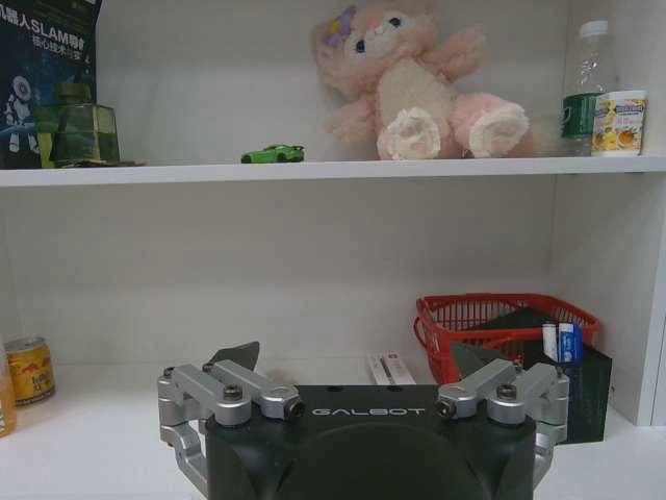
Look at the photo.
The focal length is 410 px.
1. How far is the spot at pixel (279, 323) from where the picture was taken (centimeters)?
74
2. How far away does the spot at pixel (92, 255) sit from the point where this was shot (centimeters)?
72
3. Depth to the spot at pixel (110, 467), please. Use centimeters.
48
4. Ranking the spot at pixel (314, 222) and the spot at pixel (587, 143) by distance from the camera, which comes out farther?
spot at pixel (314, 222)
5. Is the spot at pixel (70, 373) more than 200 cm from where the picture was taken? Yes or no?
No
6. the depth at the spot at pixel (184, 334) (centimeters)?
75
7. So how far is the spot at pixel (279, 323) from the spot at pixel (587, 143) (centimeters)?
56
